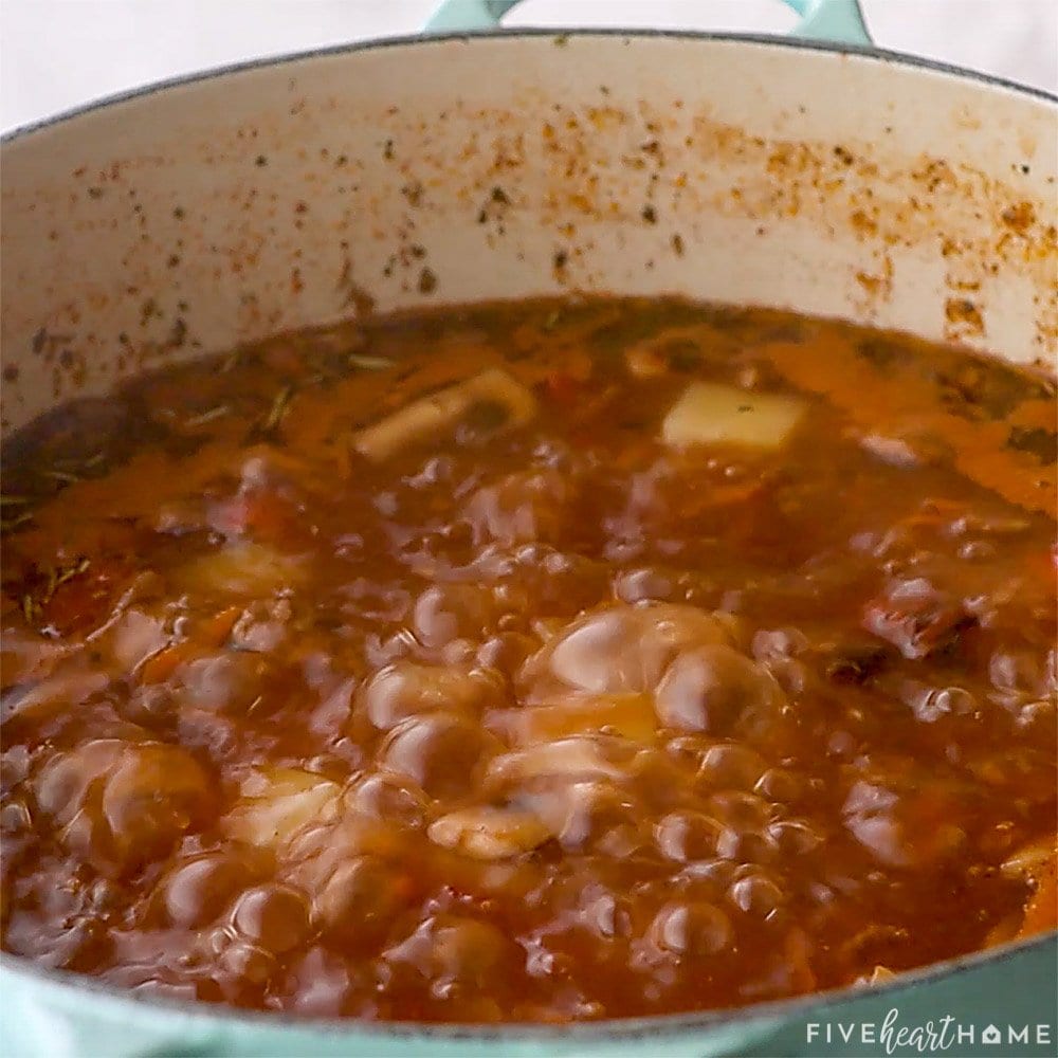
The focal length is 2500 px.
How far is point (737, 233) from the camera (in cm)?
55.0
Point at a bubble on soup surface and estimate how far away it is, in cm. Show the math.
Position in the image: (622, 648)
Endpoints: (523, 677), (726, 620)
Size in pixels = √((726 - 523)² + (677 - 620)²) = 211 px
True size ≈ 3.7 cm
Distance from the camera = focal length · true size / size in pixels = 2500 · 3.7 / 211 = 43.8 cm
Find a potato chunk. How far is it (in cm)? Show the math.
Position in the image: (447, 412)
Endpoints: (353, 443), (525, 388)
Size in pixels = √((525 - 353)² + (443 - 388)²) = 181 px
True size ≈ 3.7 cm
Distance from the camera = focal length · true size / size in pixels = 2500 · 3.7 / 181 = 51.1 cm
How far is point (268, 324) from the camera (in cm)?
54.9
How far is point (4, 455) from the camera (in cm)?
51.3
